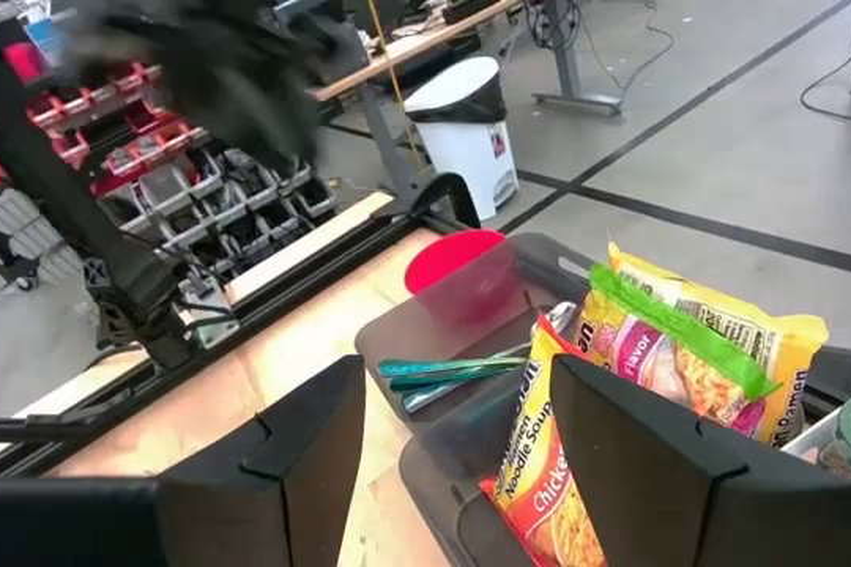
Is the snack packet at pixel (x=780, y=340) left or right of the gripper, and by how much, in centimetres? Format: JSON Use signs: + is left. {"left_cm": -16.3}
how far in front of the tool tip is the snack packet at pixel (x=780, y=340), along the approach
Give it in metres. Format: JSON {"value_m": 0.117}
